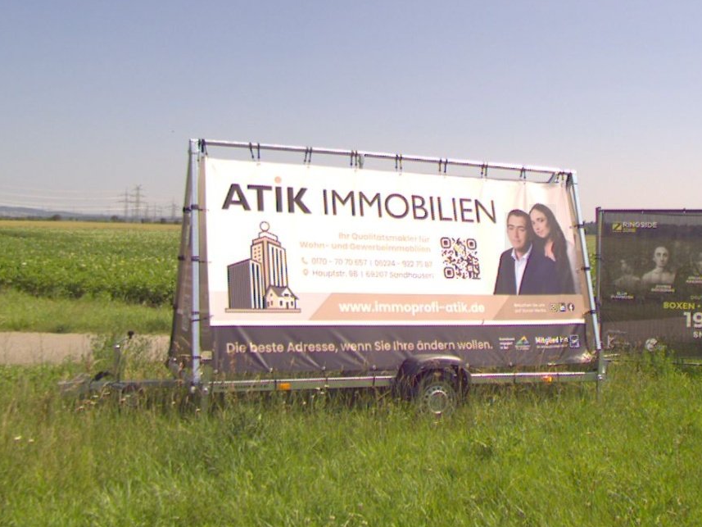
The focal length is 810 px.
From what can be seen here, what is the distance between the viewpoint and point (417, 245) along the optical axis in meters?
7.55

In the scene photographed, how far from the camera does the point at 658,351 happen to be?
946 cm

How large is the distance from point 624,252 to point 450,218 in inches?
135

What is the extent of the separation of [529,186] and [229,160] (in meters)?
3.06

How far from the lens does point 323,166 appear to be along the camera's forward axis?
741 centimetres

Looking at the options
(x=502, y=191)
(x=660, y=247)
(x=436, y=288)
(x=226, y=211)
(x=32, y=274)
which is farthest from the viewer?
(x=32, y=274)

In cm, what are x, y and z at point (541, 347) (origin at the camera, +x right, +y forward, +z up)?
(181, 770, -76)

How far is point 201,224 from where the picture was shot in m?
7.21

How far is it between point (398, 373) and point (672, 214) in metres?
4.77

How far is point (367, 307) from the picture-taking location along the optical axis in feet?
23.6

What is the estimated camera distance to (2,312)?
15466mm

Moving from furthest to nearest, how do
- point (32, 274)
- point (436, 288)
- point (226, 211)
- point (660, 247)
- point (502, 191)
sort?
point (32, 274) → point (660, 247) → point (502, 191) → point (436, 288) → point (226, 211)

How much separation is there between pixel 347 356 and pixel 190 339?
157 cm

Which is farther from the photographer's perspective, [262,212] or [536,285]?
[536,285]

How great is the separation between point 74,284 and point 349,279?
14607 millimetres

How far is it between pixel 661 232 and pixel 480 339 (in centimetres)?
370

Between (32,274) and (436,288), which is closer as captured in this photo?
(436,288)

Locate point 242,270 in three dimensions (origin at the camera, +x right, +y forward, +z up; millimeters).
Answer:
(-906, 6834, -52)

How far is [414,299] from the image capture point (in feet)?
24.2

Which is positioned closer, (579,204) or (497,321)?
(497,321)

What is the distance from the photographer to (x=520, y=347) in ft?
22.6

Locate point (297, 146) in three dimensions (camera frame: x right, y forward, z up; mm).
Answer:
(-477, 7296, 1016)

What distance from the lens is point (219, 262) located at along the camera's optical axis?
6812 millimetres
